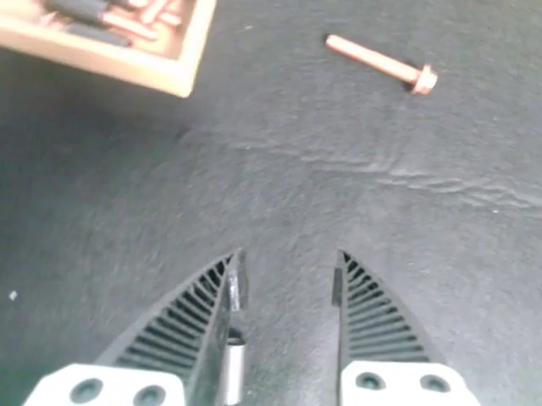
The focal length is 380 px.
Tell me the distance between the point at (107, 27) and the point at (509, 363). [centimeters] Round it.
It's about 35 centimeters.
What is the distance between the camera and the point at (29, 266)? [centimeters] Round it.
Estimated at 24 centimeters.
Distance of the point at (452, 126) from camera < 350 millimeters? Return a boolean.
true
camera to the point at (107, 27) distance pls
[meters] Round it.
0.25 meters.
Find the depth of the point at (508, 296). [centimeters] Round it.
Somewhere near 28 centimeters.
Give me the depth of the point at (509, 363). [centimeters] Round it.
Around 27 centimeters.
